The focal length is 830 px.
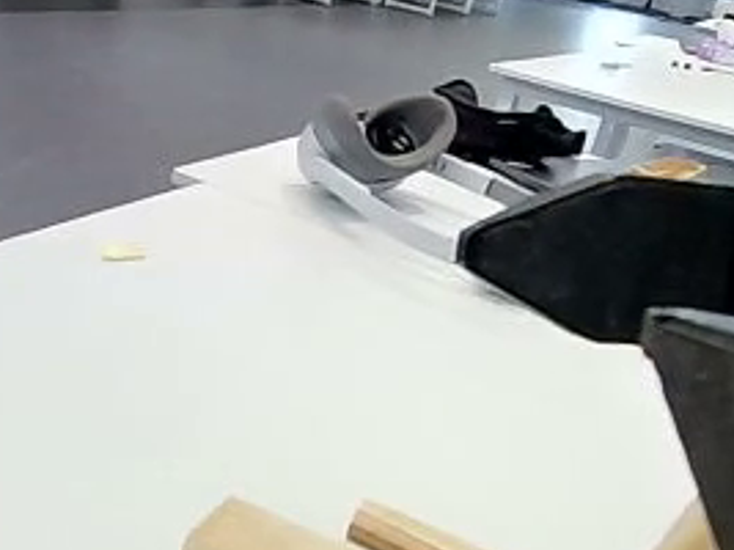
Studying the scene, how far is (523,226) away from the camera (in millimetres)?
160

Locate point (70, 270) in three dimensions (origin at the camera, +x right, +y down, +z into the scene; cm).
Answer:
(-20.2, -0.3, 54.5)

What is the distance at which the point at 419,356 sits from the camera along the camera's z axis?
1.911 ft

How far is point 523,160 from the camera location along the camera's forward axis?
95.2cm

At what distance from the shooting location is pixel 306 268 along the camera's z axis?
660mm

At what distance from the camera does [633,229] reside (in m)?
0.165

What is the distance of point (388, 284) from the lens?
2.227 feet

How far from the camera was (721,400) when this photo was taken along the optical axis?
0.087m

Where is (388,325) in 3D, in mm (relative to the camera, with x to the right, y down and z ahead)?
(15, 37, 610)

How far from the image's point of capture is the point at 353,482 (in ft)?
1.397

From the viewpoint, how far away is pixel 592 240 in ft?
0.536
